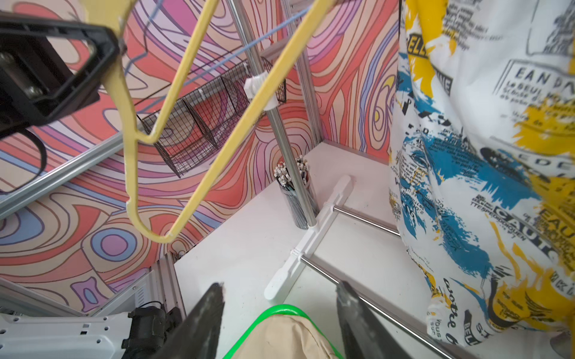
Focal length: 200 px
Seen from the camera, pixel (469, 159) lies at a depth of 0.176m.
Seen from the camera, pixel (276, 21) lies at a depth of 0.641m.
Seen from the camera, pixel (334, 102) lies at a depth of 0.742m.
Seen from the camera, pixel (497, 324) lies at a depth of 0.217m.
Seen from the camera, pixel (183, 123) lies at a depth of 0.580m.
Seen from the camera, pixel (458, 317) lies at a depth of 0.270m.
